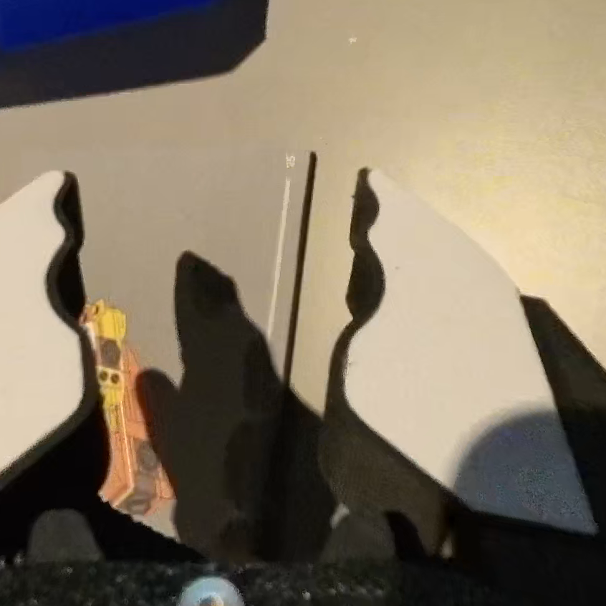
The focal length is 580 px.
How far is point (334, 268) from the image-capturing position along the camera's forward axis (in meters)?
0.171

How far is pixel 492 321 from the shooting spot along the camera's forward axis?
0.091 metres

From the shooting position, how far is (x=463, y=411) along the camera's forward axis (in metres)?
0.078

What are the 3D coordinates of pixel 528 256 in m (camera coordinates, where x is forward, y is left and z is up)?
(0.155, -0.055, 0.014)

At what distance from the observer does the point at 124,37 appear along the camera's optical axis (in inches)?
8.10

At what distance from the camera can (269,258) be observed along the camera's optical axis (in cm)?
17.4

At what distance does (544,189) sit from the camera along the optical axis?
15.5 centimetres

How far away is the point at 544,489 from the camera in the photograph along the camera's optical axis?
7.1cm

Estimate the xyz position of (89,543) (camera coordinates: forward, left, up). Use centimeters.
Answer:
(5.9, 2.2, -2.4)

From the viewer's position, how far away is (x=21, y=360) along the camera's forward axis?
0.075 meters

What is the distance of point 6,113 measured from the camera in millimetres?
223

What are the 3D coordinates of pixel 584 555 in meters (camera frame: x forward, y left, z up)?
(0.066, -0.027, -0.024)
